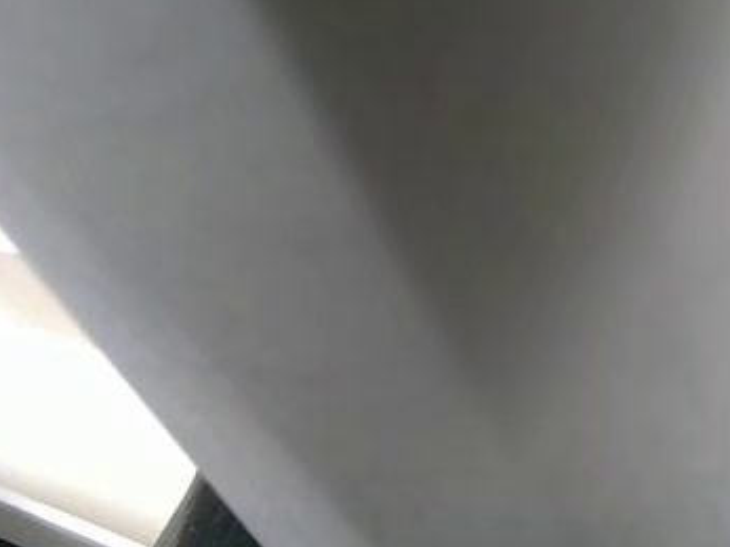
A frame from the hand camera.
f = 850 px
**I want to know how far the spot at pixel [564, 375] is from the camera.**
61 mm

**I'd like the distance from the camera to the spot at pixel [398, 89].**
50 mm

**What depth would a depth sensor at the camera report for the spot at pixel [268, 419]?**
65 mm

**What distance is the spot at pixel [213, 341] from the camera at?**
62 mm

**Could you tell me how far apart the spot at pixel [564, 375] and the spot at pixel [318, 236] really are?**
21 mm

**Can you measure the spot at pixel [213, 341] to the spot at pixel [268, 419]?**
8 mm

